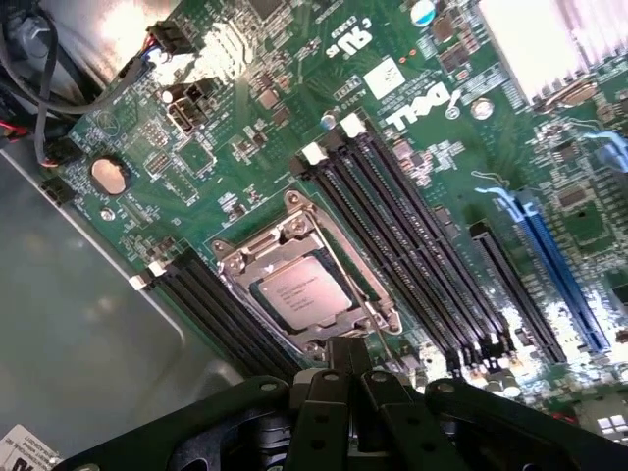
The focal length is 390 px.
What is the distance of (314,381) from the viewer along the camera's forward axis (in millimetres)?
107

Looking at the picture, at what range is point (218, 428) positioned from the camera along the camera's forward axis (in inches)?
3.46

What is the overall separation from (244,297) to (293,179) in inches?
3.29

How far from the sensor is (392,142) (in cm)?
17.0

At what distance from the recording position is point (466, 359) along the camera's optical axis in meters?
0.21

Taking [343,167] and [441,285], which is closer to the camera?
[343,167]

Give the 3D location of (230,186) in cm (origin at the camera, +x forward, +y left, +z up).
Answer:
(19.8, 4.3, 2.7)

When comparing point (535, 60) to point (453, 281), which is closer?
point (535, 60)

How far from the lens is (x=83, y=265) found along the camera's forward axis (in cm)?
21.9

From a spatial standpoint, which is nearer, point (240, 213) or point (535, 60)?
point (535, 60)

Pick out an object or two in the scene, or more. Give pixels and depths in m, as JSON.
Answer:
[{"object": "cpu cover", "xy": [236, 262], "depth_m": 0.212}]

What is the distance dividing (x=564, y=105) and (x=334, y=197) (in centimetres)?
10.0

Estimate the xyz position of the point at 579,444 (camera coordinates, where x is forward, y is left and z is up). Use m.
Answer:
(0.076, -0.053, -0.041)

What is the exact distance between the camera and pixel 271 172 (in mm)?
189

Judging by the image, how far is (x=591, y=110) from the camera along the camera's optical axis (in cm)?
14.8

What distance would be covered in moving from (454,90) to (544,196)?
6.2 centimetres

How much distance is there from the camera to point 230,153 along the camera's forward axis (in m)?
0.19

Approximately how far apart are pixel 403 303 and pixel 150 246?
0.15m
